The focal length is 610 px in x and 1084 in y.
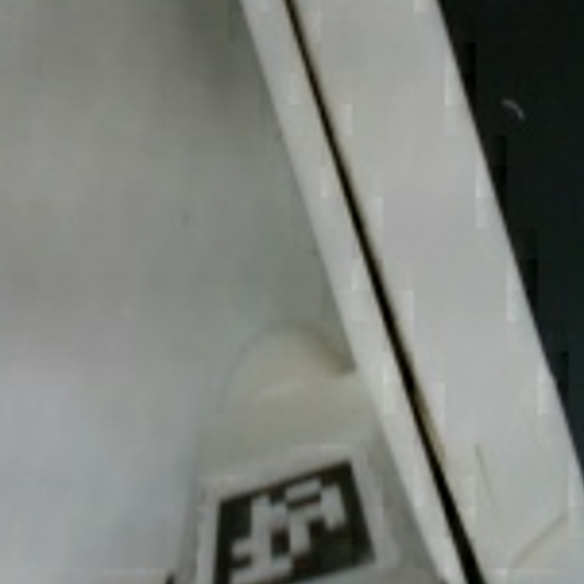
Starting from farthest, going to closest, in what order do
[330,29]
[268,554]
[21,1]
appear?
[21,1]
[330,29]
[268,554]

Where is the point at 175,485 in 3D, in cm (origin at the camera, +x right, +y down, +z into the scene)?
(-2.7, 2.6, 14.2)

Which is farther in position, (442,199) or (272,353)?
(272,353)

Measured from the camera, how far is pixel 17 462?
0.459ft

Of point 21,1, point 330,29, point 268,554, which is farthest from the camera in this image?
point 21,1

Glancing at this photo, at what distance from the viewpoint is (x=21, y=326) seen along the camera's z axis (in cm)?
13.7

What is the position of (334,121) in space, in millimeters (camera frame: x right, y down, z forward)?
(8, -17, 109)

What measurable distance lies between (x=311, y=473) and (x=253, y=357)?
2.11 inches

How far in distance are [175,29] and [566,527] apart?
0.097 metres

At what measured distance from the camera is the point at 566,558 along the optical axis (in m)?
0.121

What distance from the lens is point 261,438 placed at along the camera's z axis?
0.095m

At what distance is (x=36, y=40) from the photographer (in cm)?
13.0

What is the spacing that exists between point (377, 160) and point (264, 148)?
1.27 inches

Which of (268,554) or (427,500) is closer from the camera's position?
(268,554)

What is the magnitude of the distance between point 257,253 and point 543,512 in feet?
0.214

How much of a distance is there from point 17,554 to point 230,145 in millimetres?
75

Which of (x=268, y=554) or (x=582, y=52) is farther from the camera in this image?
(x=582, y=52)

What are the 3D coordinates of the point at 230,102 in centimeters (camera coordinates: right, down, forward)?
(-1.3, -2.3, 13.3)

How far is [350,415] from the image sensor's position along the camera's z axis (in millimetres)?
97

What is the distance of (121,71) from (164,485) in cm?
5.4

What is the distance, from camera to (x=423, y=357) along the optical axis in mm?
115

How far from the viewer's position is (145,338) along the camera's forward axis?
0.138m

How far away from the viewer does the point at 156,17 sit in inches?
5.13
